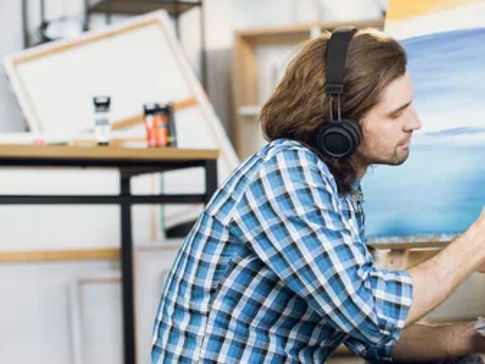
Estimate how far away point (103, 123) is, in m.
3.211
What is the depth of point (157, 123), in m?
3.303
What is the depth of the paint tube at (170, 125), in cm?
334.4
